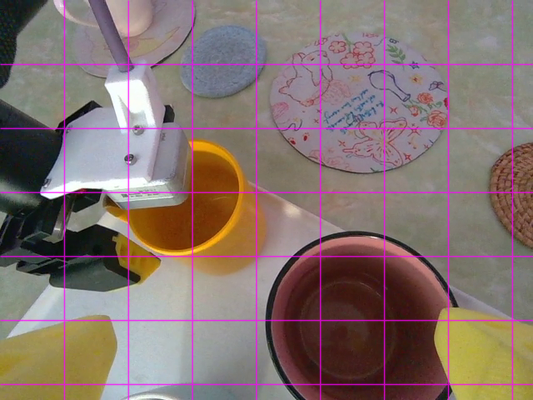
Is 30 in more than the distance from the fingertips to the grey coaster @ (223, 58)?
yes
